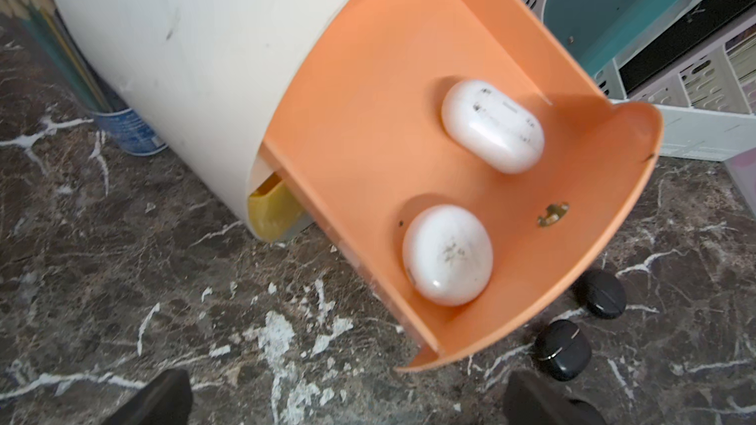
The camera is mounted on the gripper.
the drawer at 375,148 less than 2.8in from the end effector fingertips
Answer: no
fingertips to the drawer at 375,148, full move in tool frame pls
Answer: right by 0.7in / up by 1.0in / forward by 4.8in
